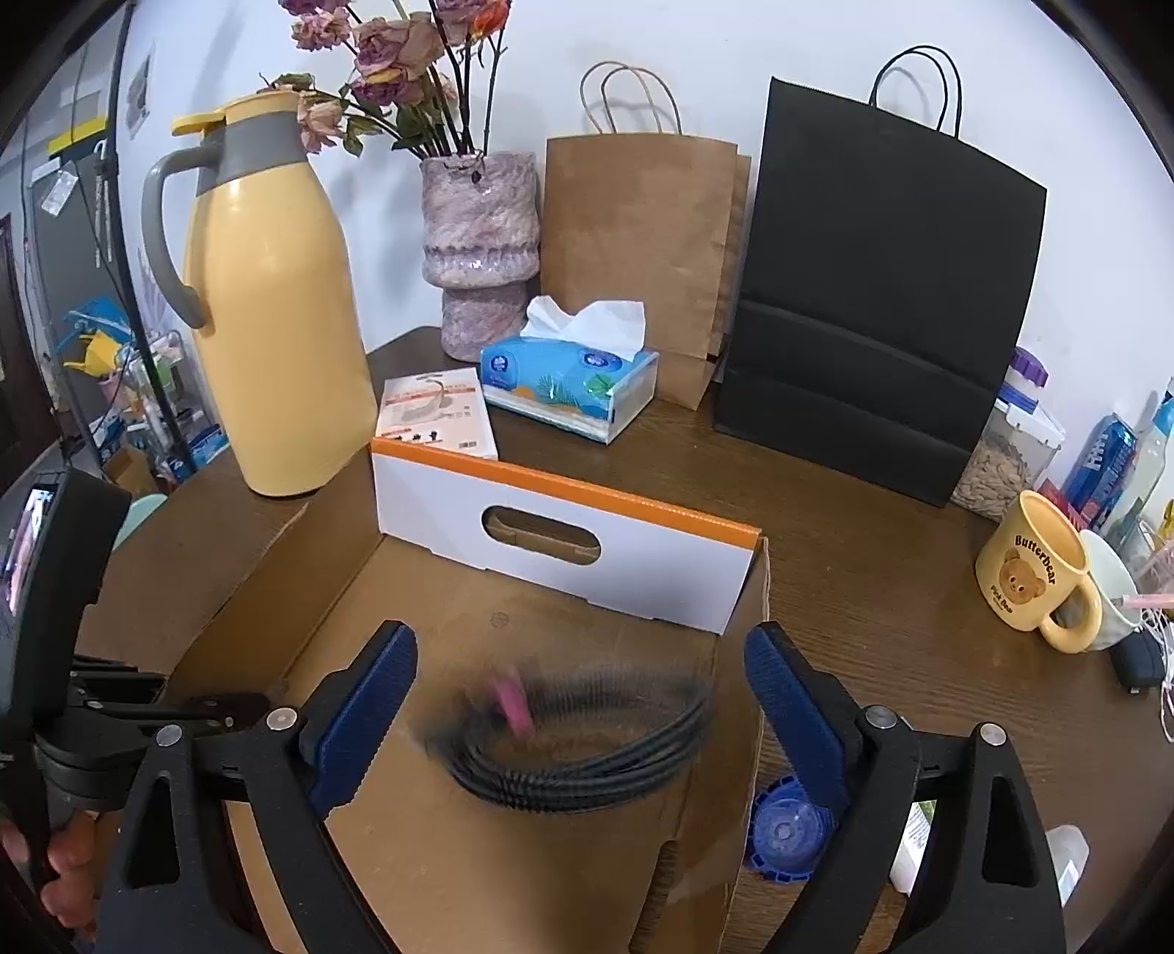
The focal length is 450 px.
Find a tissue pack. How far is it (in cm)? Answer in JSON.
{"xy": [588, 392], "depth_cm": 35.0}
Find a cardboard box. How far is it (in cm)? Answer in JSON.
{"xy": [458, 872], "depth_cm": 13.8}
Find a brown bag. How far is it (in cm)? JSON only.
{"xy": [642, 213], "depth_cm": 35.7}
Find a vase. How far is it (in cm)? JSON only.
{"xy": [478, 200], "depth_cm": 36.0}
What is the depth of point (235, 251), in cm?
19.0
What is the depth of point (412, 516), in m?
0.259
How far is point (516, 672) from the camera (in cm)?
21.7
